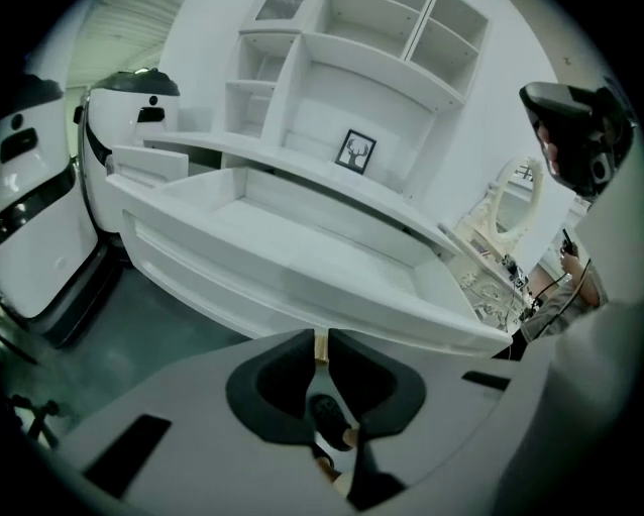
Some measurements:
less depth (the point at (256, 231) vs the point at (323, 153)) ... point at (256, 231)
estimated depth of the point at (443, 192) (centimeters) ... 75.6
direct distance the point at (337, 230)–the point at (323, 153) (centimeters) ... 59.8
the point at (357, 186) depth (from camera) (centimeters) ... 37.9
